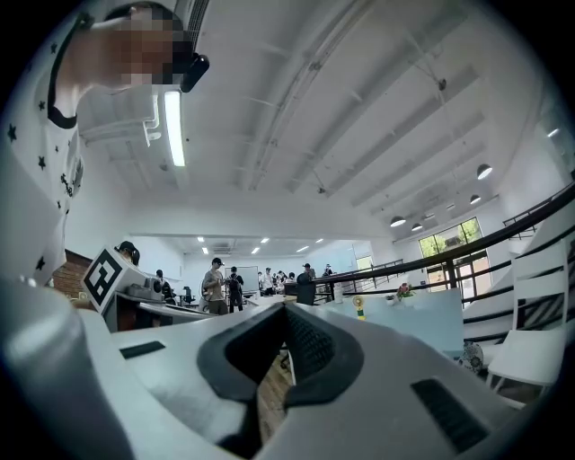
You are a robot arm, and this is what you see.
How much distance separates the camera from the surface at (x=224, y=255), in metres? 5.630 m
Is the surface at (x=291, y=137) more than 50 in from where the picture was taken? yes
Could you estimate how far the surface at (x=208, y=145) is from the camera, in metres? 2.053 m
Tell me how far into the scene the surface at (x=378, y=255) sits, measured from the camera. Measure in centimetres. 486.9 cm
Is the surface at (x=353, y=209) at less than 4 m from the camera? no
